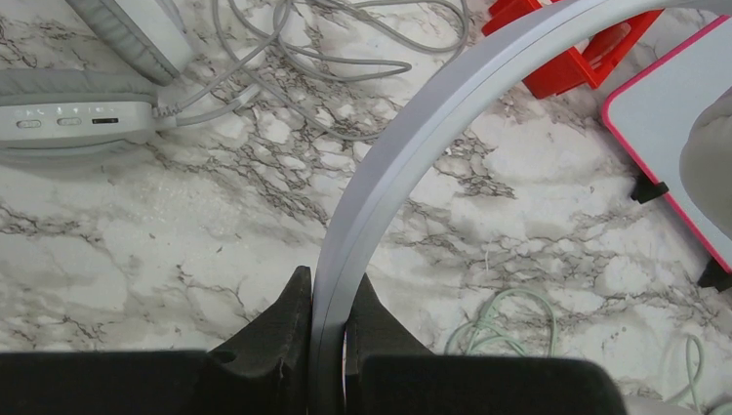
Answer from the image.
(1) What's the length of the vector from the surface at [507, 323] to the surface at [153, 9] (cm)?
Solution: Around 42.0 cm.
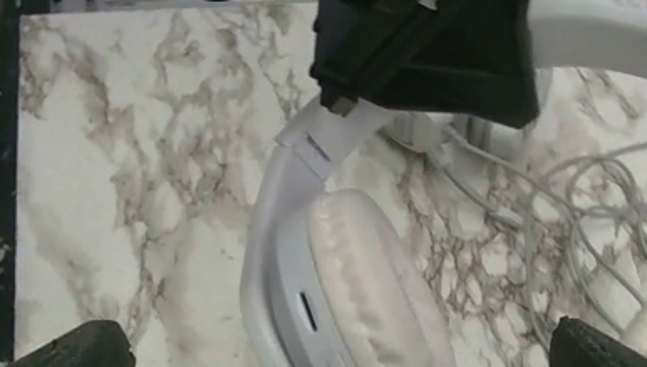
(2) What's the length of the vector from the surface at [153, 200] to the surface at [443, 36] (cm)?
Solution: Around 37.6 cm.
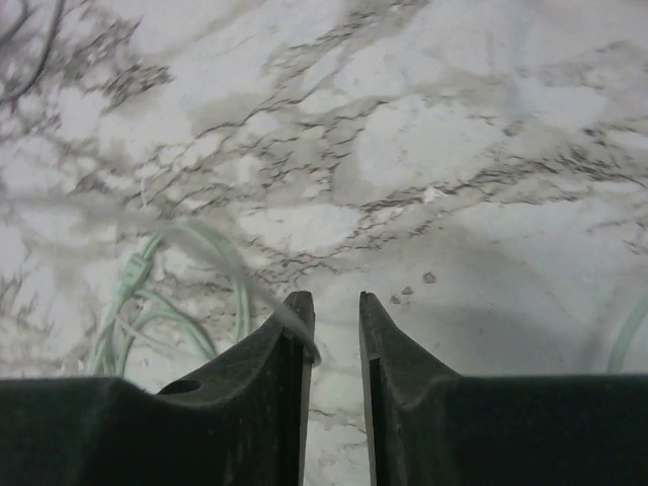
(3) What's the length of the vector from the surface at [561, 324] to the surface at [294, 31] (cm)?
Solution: Around 19.5 cm.
